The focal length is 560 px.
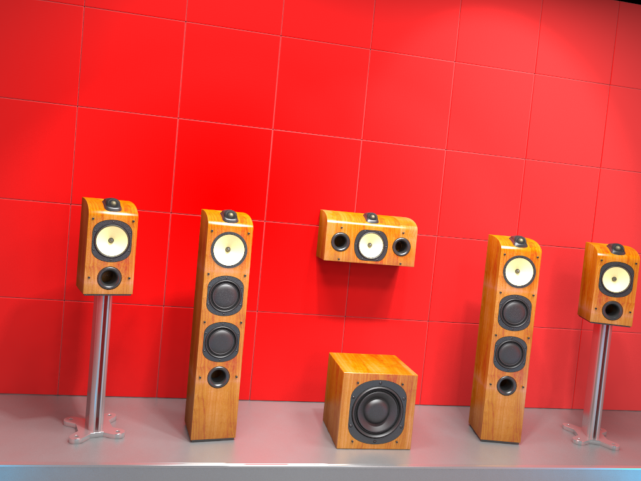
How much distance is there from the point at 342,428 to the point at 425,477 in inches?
16.6

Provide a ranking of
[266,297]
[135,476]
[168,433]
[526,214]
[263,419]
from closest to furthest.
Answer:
[135,476] < [168,433] < [263,419] < [266,297] < [526,214]

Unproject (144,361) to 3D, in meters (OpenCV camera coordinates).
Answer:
(-0.94, 0.65, 3.00)

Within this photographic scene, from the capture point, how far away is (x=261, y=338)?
3.11m

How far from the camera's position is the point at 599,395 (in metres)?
2.95

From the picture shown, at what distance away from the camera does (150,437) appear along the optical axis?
8.29ft

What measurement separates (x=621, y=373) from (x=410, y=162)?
1.92 m

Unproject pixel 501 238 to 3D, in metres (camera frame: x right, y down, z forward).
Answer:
(0.92, -0.01, 2.85)

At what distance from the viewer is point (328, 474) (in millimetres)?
2400

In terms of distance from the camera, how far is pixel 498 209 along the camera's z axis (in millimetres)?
3308

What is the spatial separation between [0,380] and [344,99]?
7.64 ft

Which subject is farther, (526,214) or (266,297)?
(526,214)

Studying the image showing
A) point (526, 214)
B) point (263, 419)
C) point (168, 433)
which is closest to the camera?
point (168, 433)

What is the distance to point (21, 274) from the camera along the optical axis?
2.86 metres

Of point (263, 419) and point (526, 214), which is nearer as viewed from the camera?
point (263, 419)

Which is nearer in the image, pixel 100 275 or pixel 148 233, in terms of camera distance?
pixel 100 275

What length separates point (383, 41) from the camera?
123 inches

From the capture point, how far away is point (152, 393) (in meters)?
3.02

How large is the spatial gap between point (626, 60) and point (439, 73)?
1.20 meters

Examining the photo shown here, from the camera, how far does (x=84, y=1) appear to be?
2833mm

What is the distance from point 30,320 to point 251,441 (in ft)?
4.32

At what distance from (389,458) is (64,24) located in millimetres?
2628

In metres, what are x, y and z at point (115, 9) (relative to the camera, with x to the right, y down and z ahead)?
(-1.04, -1.18, 2.86)
